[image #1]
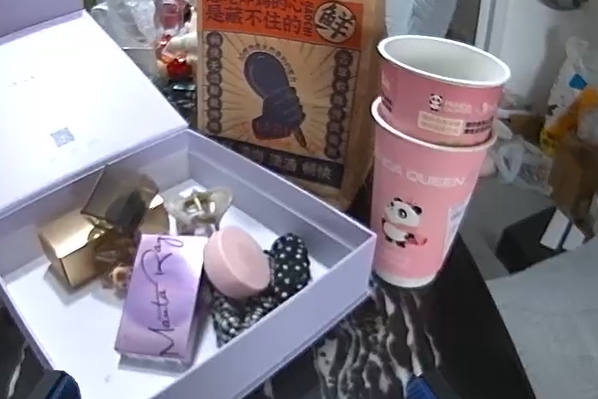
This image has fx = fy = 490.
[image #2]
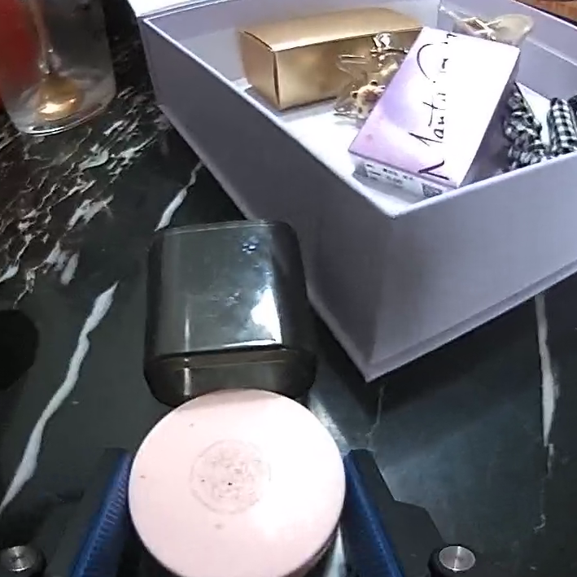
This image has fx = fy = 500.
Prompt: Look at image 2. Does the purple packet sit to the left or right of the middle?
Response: right

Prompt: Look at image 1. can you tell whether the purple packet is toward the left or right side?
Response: left

